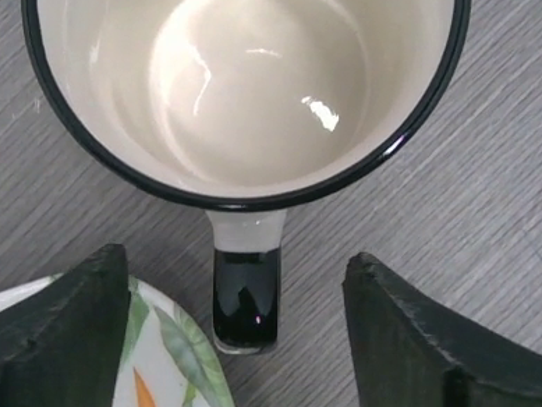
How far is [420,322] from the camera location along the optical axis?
9.7 centimetres

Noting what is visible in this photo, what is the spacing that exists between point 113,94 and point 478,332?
0.299 ft

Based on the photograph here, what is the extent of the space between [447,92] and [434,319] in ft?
0.43

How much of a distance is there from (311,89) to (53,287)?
0.09 meters

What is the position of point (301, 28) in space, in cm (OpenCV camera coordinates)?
(0.8, -4.7, 16.2)

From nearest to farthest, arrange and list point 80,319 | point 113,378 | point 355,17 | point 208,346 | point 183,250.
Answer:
point 80,319, point 113,378, point 355,17, point 208,346, point 183,250

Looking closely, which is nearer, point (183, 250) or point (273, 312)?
point (273, 312)

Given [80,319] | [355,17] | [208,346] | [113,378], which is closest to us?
[80,319]

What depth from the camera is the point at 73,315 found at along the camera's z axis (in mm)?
100

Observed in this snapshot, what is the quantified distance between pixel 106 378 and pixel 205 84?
0.08 metres

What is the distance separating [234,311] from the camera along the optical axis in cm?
12.9

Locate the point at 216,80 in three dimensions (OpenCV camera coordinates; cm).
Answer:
(-1.5, -3.4, 16.7)

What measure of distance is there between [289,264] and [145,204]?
5.4 centimetres

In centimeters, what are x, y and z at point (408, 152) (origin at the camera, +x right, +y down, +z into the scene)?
(4.7, -1.8, 21.0)

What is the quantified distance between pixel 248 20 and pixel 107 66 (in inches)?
1.73

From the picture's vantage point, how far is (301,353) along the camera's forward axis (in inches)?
8.18

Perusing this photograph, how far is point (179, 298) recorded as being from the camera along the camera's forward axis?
0.21 m

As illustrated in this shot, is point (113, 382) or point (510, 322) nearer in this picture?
point (113, 382)

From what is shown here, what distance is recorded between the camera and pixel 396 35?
0.14 meters

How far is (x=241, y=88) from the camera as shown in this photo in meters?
0.17

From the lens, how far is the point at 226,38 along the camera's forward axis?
163 millimetres

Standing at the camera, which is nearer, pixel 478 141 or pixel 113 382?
pixel 113 382

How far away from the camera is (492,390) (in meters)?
0.06
